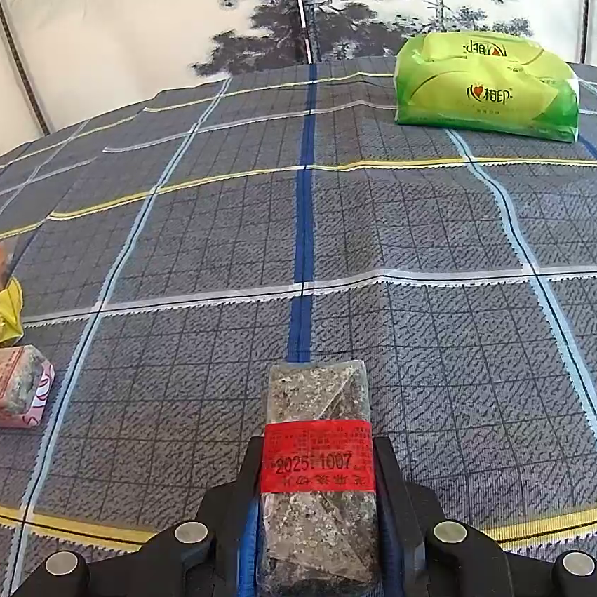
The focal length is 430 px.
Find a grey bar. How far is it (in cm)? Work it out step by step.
Pixel: (318, 495)
Opposite edges: (260, 483), (374, 479)
Apparent size = √((374 − 260)² + (483 − 479)²) = 114 px
Physical size ≈ 2.6 cm
Depth = focal length × physical size ÷ apparent size = 430 × 2.6 ÷ 114 = 9.8 cm
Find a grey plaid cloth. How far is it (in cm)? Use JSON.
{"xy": [457, 318], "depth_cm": 16.1}
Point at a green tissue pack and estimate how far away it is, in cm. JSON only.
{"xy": [484, 88], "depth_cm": 24.0}
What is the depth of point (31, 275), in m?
0.233
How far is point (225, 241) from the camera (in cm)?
21.5
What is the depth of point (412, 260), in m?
0.185
